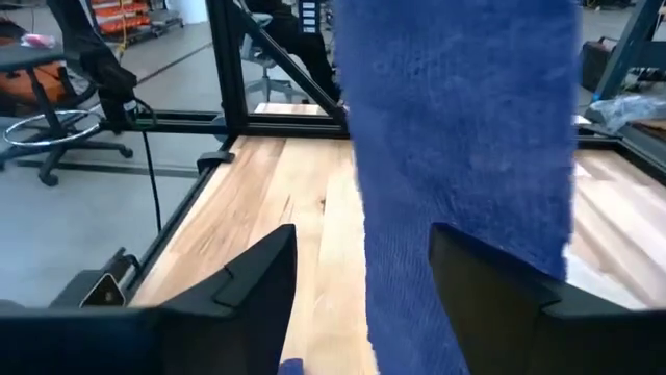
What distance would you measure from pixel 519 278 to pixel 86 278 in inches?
13.55

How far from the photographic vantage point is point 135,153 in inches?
78.78

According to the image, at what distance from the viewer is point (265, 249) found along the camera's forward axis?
8.4 centimetres

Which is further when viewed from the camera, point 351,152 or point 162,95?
point 162,95

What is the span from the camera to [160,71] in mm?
3396

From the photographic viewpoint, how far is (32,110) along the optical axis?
85.00 inches

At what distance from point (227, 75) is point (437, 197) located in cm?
57.5

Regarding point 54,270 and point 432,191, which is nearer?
point 432,191

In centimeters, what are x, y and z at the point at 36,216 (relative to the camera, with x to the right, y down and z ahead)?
(-132.3, 14.0, 150.4)

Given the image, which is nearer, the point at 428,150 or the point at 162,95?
the point at 428,150

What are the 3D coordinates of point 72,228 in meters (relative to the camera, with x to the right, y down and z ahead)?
(-1.117, 0.188, 1.444)

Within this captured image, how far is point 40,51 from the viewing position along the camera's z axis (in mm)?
1669

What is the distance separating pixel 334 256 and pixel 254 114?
1.431 feet

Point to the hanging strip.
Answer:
(457, 156)

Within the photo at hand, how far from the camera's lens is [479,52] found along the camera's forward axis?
93 mm

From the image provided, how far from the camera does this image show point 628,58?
5.230 feet

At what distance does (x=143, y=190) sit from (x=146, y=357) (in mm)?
1898

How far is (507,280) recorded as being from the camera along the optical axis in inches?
2.66
